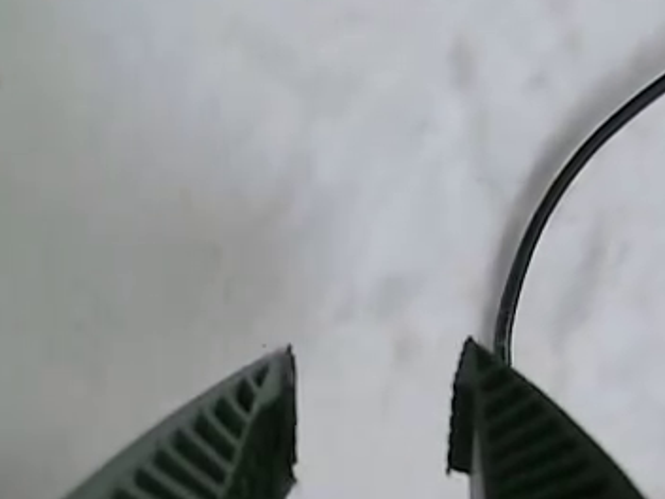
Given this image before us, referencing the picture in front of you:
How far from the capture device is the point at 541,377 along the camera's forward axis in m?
0.182

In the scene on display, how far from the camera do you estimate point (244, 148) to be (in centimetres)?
19.5

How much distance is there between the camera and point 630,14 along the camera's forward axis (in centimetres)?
19.7

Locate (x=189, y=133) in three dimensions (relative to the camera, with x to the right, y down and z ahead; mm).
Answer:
(-33, -27, 196)

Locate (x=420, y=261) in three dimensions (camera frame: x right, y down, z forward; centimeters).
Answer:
(1.9, 0.3, 18.8)

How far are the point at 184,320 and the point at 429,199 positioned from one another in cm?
6.0

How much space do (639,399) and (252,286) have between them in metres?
0.086

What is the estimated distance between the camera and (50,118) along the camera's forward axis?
7.81 inches

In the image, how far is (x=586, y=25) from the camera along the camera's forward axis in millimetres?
197

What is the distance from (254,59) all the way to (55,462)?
99 millimetres

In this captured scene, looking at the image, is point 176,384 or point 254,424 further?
point 176,384

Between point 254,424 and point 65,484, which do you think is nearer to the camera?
point 254,424

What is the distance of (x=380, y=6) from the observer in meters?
0.200

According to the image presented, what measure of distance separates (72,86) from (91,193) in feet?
0.088

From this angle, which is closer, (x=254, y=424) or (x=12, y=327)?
(x=254, y=424)

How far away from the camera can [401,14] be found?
199 millimetres

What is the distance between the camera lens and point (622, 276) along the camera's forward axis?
0.185m
